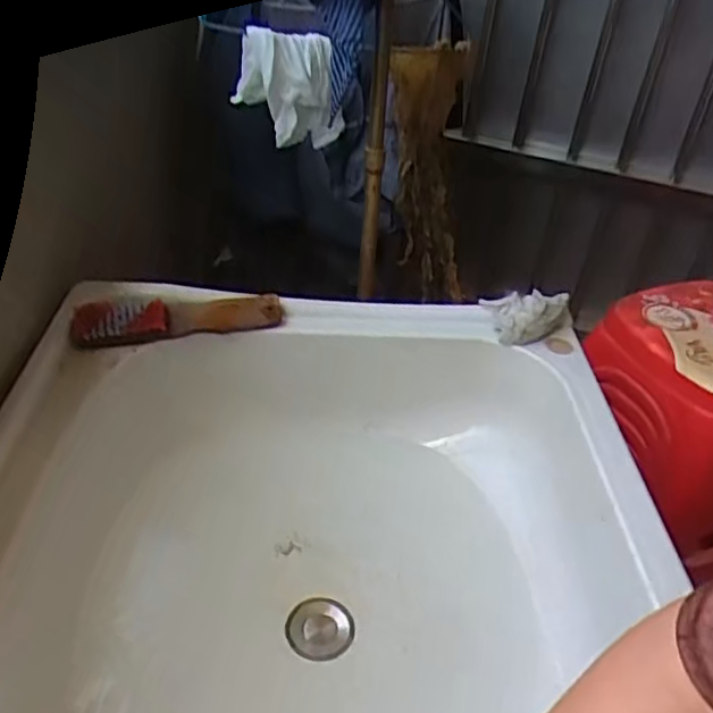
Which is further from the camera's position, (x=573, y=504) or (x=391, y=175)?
(x=391, y=175)

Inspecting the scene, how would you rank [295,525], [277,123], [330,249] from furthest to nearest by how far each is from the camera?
[330,249] → [277,123] → [295,525]

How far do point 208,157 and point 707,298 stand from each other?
2.892 feet

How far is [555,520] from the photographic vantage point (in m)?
0.781

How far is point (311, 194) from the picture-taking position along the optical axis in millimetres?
1259

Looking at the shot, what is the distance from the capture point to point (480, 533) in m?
0.792

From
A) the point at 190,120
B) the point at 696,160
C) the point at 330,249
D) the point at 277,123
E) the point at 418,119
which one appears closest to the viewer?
the point at 277,123

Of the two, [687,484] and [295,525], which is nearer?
[295,525]

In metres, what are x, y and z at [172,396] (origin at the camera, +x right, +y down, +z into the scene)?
(-0.197, 0.043, 0.765)

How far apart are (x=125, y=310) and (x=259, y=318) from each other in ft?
0.459

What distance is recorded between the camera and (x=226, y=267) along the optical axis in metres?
1.392

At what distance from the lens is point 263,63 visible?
2.713 ft

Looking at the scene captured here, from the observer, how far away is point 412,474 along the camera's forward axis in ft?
2.744

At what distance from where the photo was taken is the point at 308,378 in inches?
32.14

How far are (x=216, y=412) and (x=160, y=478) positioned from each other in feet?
0.307

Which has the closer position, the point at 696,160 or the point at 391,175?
the point at 391,175

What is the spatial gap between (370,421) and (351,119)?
59.8cm

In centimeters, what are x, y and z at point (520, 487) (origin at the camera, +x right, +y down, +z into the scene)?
(18.4, 14.7, 80.4)

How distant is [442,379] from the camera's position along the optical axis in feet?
2.719

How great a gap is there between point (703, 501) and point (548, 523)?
530 mm

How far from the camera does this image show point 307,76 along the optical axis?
33.97 inches

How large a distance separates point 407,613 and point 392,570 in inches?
2.08

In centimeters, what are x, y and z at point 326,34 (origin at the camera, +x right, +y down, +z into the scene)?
(-3.6, -38.0, 84.5)
